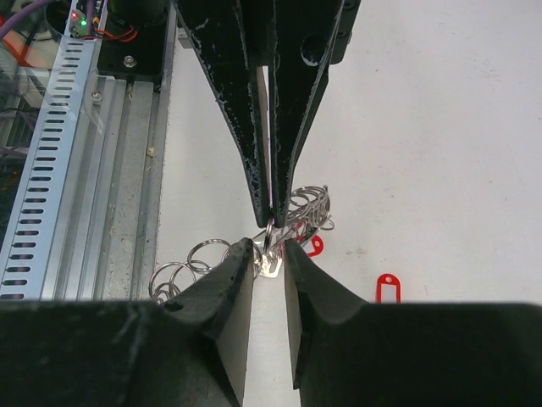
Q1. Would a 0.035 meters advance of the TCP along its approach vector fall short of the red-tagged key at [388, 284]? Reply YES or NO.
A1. YES

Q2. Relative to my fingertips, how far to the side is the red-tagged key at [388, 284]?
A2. right by 0.118 meters

